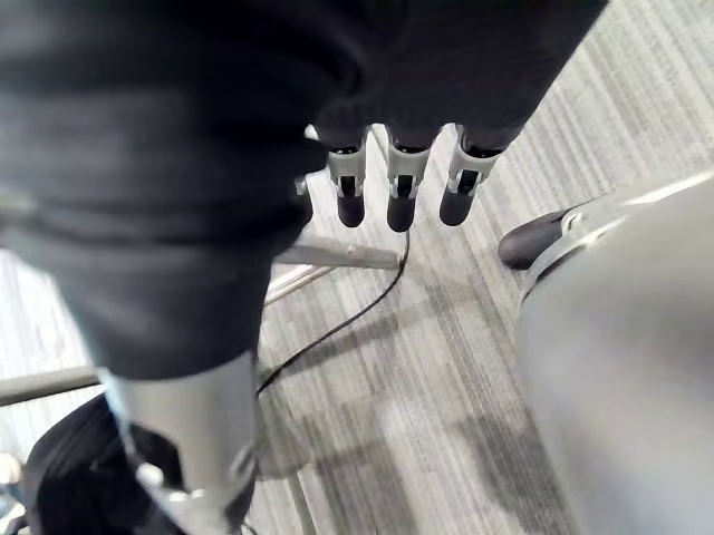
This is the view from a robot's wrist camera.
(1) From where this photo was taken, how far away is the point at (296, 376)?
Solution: 67.5cm
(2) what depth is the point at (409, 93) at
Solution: 7.4cm
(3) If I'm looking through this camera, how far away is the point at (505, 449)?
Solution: 53.9cm
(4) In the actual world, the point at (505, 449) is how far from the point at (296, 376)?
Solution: 39.0cm
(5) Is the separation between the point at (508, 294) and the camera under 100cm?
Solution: yes
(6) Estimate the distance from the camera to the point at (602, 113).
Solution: 49.8cm
